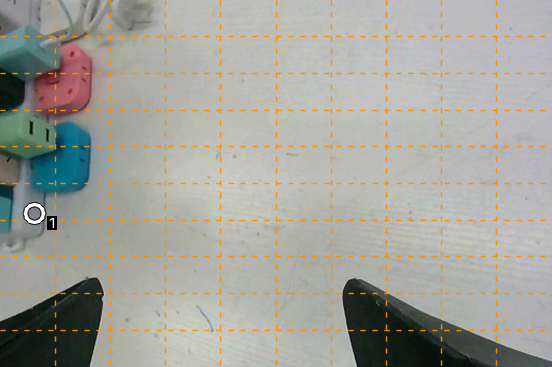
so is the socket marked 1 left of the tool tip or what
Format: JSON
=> {"estimate": true}
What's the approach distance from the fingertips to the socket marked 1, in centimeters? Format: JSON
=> {"estimate_cm": 19.9}
